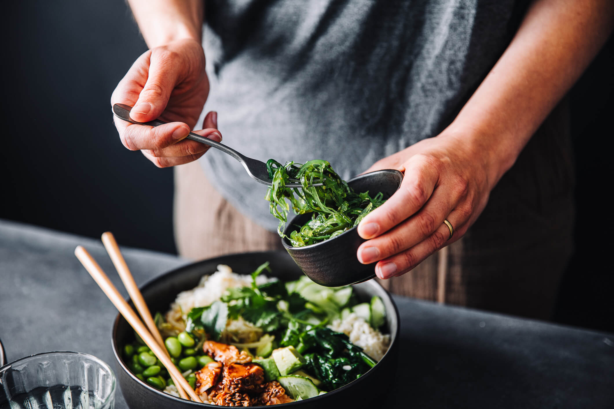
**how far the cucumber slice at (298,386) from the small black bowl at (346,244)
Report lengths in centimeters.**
In the real scene, the cucumber slice at (298,386) and the small black bowl at (346,244) are separated by 12.3 centimeters, point to point.

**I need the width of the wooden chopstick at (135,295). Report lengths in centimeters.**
The span of the wooden chopstick at (135,295) from edge to edge is 0.9 centimeters.

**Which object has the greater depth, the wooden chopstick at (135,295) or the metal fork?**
As for the wooden chopstick at (135,295) and the metal fork, the farther away is the wooden chopstick.

